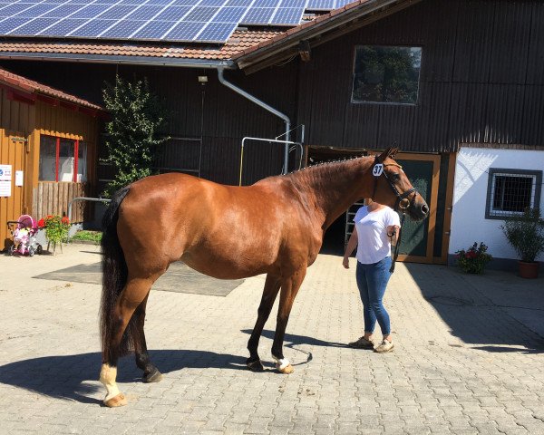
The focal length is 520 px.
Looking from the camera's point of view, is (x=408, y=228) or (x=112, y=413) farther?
(x=408, y=228)

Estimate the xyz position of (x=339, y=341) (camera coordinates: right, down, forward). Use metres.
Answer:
(0.80, 1.46, 6.14)

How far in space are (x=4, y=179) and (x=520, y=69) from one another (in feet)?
39.0

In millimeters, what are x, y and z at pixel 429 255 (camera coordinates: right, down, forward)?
(3942, 943, 13039)

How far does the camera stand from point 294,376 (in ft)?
15.9

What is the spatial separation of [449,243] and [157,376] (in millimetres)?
10026

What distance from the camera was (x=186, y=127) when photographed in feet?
46.3

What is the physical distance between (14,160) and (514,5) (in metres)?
12.0

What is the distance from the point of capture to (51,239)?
10.9 m

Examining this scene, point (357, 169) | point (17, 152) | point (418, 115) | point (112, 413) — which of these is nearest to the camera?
point (112, 413)

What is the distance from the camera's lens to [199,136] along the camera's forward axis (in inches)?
554

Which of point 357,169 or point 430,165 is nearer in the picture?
point 357,169

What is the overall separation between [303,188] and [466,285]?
22.1 ft

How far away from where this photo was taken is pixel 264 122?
45.5 feet

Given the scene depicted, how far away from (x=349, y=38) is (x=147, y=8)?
6.79m

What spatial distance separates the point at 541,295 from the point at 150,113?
32.9 feet

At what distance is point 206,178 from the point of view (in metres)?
14.1

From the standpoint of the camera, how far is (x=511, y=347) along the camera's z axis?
617cm

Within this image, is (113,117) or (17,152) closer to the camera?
(17,152)

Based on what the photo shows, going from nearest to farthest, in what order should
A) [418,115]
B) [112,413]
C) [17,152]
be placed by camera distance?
1. [112,413]
2. [17,152]
3. [418,115]

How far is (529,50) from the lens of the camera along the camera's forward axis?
41.1 ft

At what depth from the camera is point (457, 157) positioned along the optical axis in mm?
12820

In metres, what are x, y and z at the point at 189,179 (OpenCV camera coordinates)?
(-0.68, -0.31, 4.23)
